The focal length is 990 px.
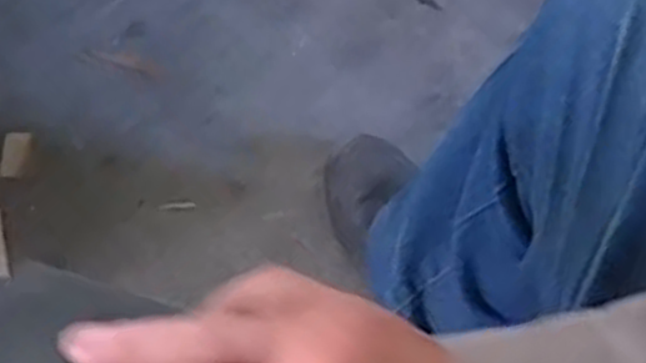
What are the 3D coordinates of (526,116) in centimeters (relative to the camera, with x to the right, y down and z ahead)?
(10.8, -3.4, 52.8)

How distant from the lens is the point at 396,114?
0.977m

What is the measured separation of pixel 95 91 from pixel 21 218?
155 millimetres

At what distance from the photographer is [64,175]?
94.7 centimetres

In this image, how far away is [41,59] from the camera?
3.344ft

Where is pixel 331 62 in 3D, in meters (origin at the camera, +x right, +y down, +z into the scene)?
(0.009, -0.121, 1.020)

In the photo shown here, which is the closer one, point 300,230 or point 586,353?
point 586,353

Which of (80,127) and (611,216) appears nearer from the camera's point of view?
(611,216)

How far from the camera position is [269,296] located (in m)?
0.363

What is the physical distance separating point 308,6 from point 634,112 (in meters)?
0.640

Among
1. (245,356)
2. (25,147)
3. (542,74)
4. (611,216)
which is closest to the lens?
(245,356)

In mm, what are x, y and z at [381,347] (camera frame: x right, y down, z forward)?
(19, 53, 313)

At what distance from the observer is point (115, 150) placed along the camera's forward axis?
975 millimetres

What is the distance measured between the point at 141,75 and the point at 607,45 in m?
0.627

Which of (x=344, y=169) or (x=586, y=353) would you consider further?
(x=344, y=169)

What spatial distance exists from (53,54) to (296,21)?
251mm

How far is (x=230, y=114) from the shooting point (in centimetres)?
99.0

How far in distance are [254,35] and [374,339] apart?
2.467ft

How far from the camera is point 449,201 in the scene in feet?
2.297

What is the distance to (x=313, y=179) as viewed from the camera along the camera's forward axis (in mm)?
955

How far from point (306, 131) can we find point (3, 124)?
11.82 inches

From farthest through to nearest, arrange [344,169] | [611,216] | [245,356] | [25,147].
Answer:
[25,147], [344,169], [611,216], [245,356]

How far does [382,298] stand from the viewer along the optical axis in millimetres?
796
